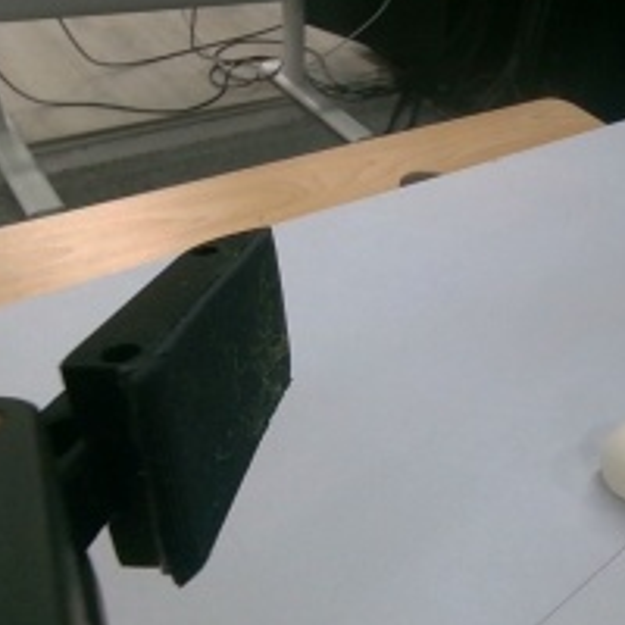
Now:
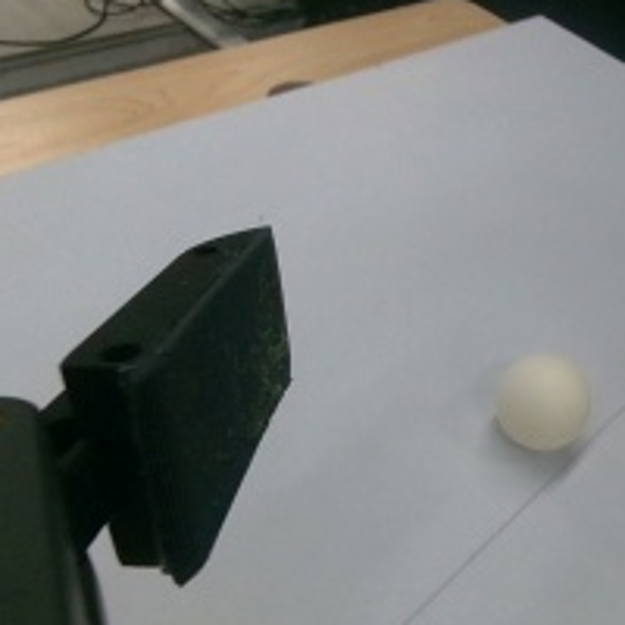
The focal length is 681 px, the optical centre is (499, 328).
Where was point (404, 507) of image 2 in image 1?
[524, 540]
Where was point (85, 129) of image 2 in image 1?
[257, 207]
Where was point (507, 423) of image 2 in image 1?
[610, 477]
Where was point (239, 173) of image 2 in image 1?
[384, 251]
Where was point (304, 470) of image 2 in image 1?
[444, 502]
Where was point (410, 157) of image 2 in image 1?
[524, 244]
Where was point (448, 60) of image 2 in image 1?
[553, 158]
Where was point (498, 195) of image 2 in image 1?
[598, 280]
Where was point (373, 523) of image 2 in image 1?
[499, 551]
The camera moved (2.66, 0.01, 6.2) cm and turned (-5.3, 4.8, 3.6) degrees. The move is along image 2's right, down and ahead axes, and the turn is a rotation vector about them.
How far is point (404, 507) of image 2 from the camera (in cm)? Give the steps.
Match in image 1: (524, 540)
Lens distortion: small
Corrected for the turn = (524, 540) rotated by (5.3, -4.8, -3.6) degrees = (478, 472)
Shift in x = 478 − 404 = 74 px
Pixels from centre = 478 − 499 = -21 px
Depth = (focal length × move right − pixels from centre × move ahead) / shift = (681 × 2.66 − (-21) × 6.2) / 74 = (1811.46 − (-130.2)) / 74 = 1941.66 / 74 = 26.2 cm
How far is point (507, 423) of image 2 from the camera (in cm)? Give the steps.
Match in image 1: (610, 477)
Lens distortion: small
Corrected for the turn = (610, 477) rotated by (5.3, -4.8, -3.6) degrees = (558, 406)
Shift in x = 558 − 507 = 51 px
Pixels from centre = 558 − 499 = 59 px
Depth = (focal length × move right − pixels from centre × move ahead) / shift = (681 × 2.66 − 59 × 6.2) / 51 = (1811.46 − 365.8) / 51 = 1445.66 / 51 = 28.3 cm
